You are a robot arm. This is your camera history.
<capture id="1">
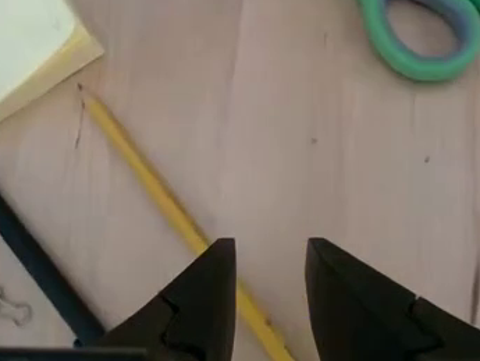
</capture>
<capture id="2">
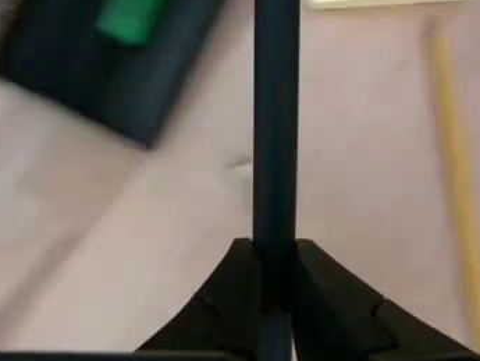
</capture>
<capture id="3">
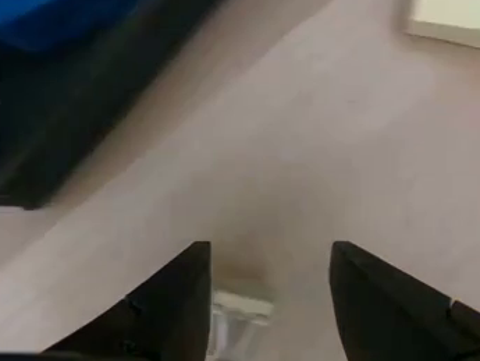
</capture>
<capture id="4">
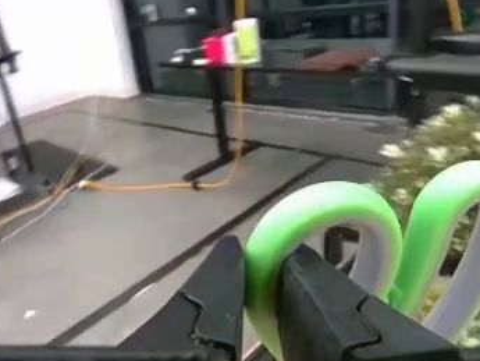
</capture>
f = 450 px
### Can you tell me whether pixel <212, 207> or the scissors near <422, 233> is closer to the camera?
the scissors near <422, 233>

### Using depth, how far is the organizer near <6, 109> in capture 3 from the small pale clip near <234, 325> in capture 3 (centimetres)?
8.4cm

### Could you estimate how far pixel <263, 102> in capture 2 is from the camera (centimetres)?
9.1cm

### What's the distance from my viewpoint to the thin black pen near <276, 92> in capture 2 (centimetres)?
9.0cm

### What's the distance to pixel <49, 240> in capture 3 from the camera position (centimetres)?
11.9cm

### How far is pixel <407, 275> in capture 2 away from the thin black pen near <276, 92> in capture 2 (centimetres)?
16.1cm

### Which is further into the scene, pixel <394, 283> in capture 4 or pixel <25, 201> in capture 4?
pixel <25, 201> in capture 4

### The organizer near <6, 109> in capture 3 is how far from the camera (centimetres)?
11.7cm

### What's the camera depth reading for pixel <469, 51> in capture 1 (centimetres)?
17.9cm

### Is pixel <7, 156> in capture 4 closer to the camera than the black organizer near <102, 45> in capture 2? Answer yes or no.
no

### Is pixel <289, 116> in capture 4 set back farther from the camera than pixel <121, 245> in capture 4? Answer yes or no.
yes

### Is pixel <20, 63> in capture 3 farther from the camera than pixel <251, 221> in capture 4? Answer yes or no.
no

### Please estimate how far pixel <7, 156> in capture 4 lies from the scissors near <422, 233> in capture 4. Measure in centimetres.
352.2cm

